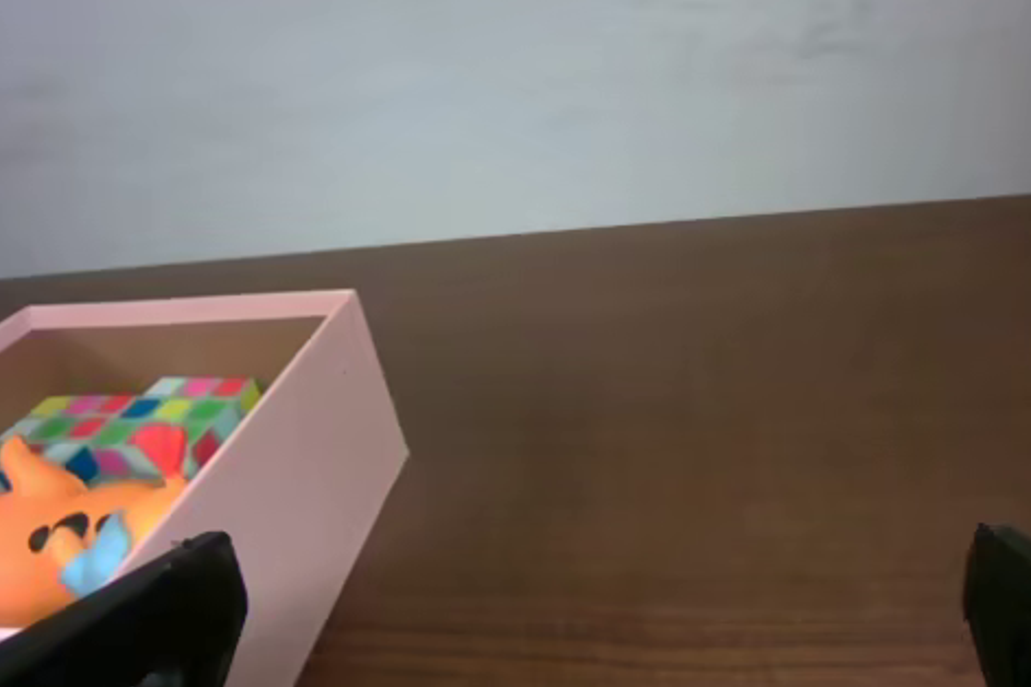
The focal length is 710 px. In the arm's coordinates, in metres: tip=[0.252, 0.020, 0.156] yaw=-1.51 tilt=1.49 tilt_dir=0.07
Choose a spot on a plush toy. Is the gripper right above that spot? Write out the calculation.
Plush toy: at (18, 550)
Where the gripper would land: below the image
Gap right in the image ≈ -0.234 m
Gap up in the image ≈ 0.123 m
Image right, in the arm's axes = (cos(yaw), sin(yaw)) = (cos(-1.51), sin(-1.51)) = (0.061, -0.998)
Image up, in the arm's axes = (-sin(yaw), cos(yaw)) = (0.998, 0.061)
Move = gap right × image right + gap up × image up = -0.234 × (0.061, -0.998) + 0.123 × (0.998, 0.061) = (0.108, 0.241) m
New position = tip + move = (0.252, 0.020) + (0.108, 0.241) = (0.360, 0.261) m
Distance to move = √(0.108² + 0.241²) = 0.264 m
Lined up (within 0.02 m)? 0.264 ≥ 0.02, so no
